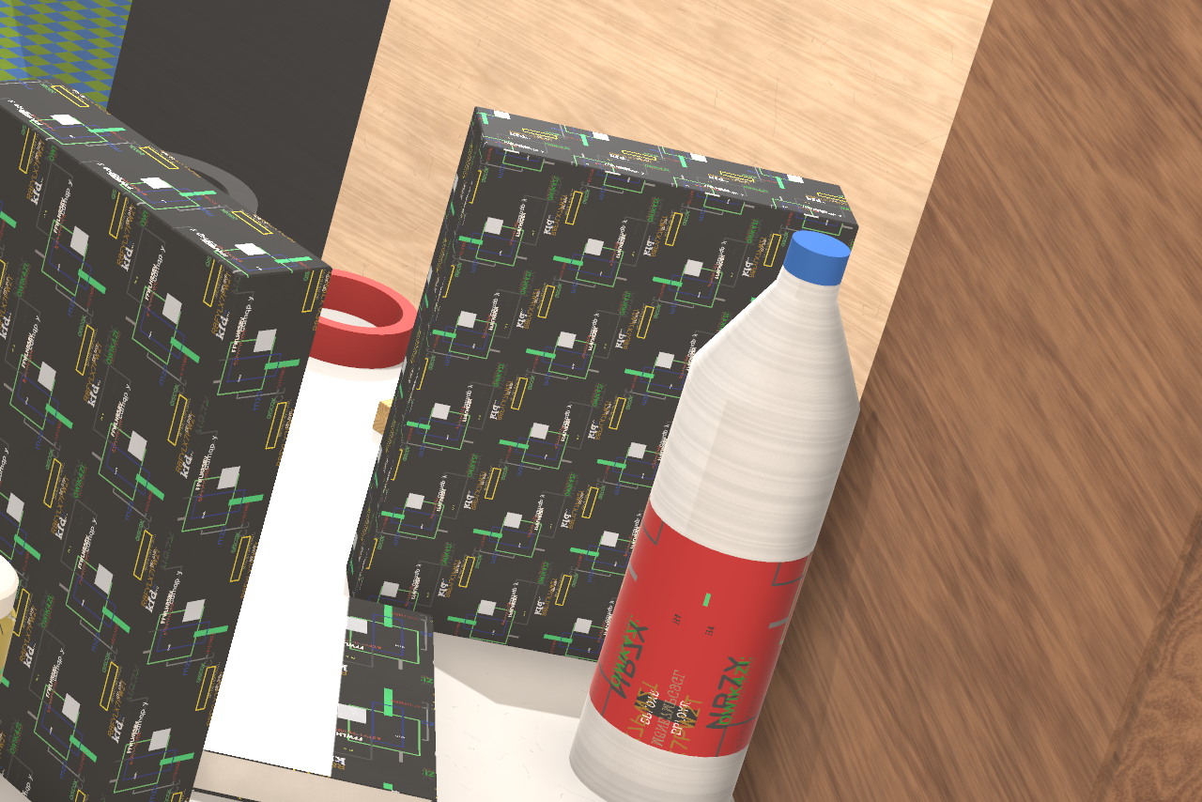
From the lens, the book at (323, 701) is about 1.96 m away.
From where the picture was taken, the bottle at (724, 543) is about 1.94 m away.
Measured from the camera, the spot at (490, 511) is 2.09 m away.
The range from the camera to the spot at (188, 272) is 1.73 m.
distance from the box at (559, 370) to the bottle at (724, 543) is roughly 0.17 m
